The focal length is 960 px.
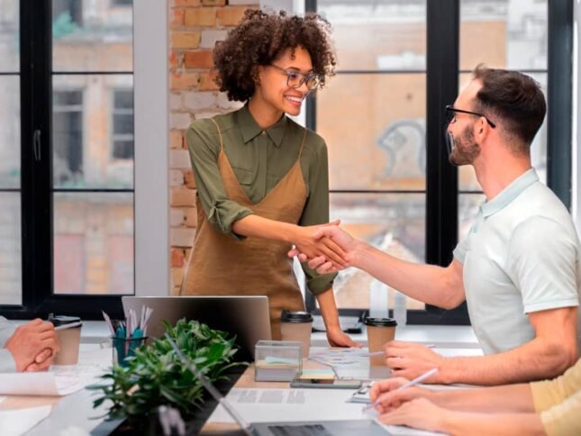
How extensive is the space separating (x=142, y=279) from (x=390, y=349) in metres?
1.95

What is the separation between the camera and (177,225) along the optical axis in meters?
3.89

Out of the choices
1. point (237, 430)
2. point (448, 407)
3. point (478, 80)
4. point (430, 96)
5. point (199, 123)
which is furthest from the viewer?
point (430, 96)

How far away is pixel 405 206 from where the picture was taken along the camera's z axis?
4.10 metres

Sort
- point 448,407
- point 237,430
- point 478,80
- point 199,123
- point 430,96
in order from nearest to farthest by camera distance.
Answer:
point 237,430
point 448,407
point 478,80
point 199,123
point 430,96

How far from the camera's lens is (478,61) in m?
4.08

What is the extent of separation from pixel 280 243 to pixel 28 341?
0.91m

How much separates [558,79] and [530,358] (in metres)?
2.38

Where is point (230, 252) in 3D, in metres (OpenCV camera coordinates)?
(-0.18, 0.10, 2.88)

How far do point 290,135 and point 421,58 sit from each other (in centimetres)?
129

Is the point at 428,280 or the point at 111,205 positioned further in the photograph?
the point at 111,205

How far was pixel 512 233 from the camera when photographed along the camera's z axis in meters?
2.03

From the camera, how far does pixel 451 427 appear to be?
1.67m

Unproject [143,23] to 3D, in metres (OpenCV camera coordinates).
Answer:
(-0.58, -0.77, 3.80)

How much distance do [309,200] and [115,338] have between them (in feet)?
3.17

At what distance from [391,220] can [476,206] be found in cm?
36

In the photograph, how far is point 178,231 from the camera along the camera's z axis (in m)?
3.89

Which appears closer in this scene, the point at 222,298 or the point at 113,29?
the point at 222,298

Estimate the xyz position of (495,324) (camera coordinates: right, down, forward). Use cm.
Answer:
(45, 23, 210)

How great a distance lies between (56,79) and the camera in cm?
416

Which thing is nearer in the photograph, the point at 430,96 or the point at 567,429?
the point at 567,429

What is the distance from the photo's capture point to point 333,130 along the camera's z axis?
4104 millimetres

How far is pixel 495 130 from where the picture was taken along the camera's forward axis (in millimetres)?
2219
